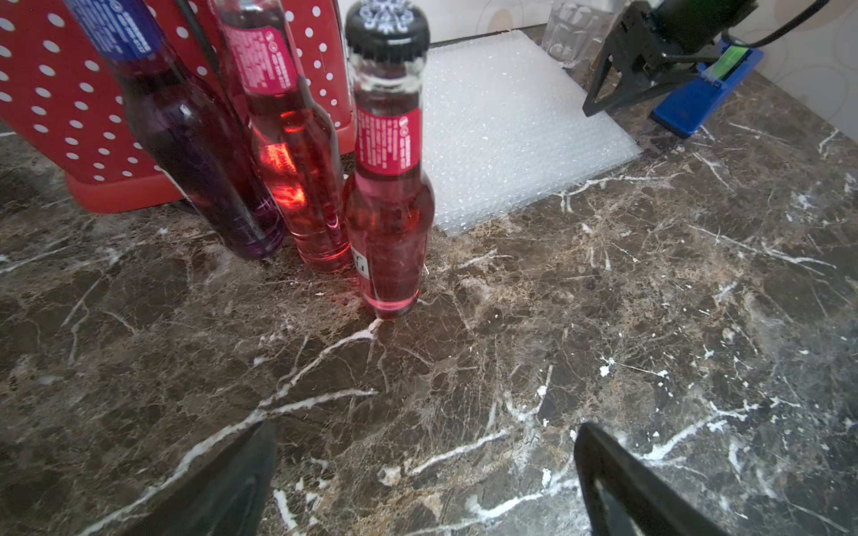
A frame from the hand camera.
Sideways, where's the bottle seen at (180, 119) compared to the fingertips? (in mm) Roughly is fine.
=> 140 millimeters left
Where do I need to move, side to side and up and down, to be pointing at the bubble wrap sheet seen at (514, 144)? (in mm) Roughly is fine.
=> 114 millimeters right, then 47 millimeters up
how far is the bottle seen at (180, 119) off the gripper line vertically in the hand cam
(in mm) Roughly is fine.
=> 82 millimeters up
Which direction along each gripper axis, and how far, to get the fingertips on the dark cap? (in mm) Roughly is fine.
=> 12 millimeters left, then 109 millimeters up, then 51 millimeters forward
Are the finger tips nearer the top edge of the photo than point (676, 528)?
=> yes
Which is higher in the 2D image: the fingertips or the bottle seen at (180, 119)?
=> the bottle seen at (180, 119)
